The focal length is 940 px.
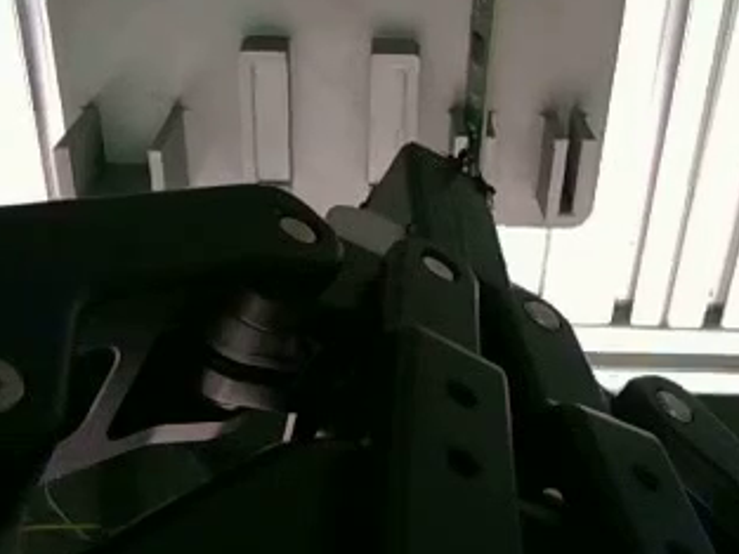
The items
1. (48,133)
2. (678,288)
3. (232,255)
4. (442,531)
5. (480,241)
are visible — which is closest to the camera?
(442,531)

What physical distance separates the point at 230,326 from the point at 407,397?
2.8 cm

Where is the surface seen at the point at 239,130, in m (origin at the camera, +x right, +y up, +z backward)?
(-0.050, 0.056, -0.357)

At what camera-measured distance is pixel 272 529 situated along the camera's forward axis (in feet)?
0.25

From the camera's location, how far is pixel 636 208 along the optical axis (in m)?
0.38

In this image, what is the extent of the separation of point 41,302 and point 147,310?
0.01 m

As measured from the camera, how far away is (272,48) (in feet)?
1.09

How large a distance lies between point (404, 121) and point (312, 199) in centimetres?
5.1

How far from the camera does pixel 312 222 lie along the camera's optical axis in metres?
0.12

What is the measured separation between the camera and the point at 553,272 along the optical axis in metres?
0.40

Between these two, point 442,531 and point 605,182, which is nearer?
point 442,531

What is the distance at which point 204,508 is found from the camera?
0.08 m

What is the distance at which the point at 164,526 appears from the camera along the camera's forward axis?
2.87 inches

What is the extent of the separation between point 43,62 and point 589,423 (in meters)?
0.31

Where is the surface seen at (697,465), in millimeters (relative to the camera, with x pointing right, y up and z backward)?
(39, -22, -112)

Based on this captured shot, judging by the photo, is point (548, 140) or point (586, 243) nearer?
point (548, 140)

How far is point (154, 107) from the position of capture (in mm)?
354

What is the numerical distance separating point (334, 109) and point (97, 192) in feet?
0.31

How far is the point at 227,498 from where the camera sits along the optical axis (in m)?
0.08

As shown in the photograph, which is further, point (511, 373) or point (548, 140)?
point (548, 140)

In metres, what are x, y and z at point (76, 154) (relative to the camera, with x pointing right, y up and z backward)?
(-0.105, 0.044, -0.333)

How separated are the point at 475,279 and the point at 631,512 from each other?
0.153 ft

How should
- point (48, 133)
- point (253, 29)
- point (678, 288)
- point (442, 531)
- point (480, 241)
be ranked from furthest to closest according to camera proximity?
1. point (678, 288)
2. point (48, 133)
3. point (253, 29)
4. point (480, 241)
5. point (442, 531)
